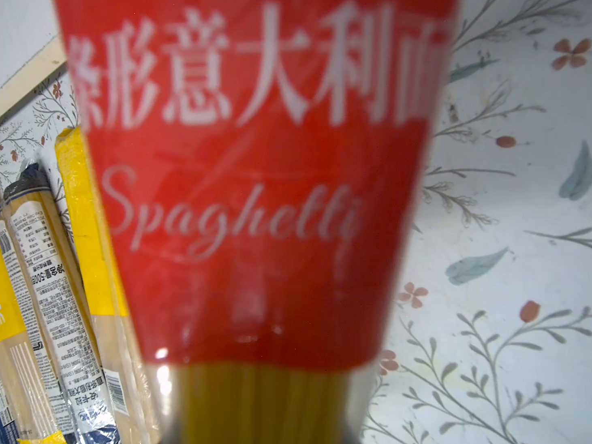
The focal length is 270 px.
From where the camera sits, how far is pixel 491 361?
0.172 m

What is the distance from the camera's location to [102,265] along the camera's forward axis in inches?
8.03

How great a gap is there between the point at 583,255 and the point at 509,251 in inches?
1.12

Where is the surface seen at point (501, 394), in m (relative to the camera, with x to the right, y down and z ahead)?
(0.113, 0.089, 0.174)

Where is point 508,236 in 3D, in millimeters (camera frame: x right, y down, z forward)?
(110, 6, 159)

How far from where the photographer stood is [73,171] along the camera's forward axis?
20.0 cm

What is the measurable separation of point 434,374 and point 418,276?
0.058 m

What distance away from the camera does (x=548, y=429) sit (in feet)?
0.562

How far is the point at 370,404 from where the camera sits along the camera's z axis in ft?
0.638

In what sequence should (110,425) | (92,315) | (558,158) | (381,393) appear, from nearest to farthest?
(558,158)
(381,393)
(92,315)
(110,425)

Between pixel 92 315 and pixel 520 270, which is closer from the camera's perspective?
pixel 520 270

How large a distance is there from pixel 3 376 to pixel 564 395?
48.9 centimetres

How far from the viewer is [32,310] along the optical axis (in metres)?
0.241

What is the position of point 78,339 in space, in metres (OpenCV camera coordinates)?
(-0.207, 0.104, 0.238)

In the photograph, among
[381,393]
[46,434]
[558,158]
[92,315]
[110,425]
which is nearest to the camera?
[558,158]

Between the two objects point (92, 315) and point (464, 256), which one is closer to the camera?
point (464, 256)

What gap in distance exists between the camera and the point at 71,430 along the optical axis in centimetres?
25.0

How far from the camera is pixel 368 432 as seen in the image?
7.85 inches

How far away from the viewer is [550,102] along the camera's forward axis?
0.477 ft

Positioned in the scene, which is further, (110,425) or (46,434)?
(46,434)

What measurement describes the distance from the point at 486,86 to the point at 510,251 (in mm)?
81

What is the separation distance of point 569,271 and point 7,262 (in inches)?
17.37

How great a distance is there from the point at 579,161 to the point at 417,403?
15.1 centimetres
